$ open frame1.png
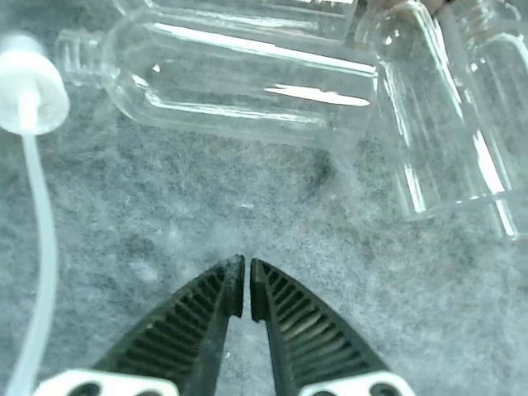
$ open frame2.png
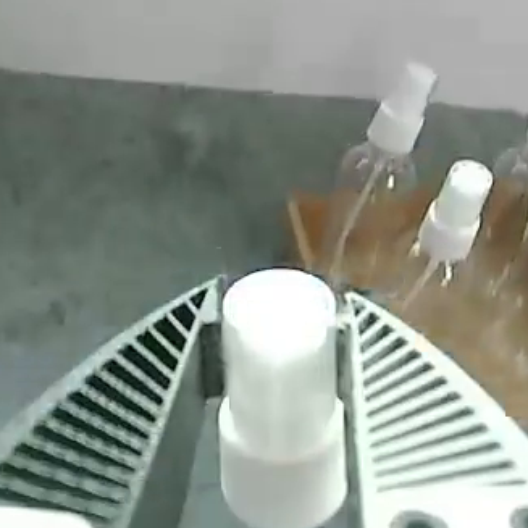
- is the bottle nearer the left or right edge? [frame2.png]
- right
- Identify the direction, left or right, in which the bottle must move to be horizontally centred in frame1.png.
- right
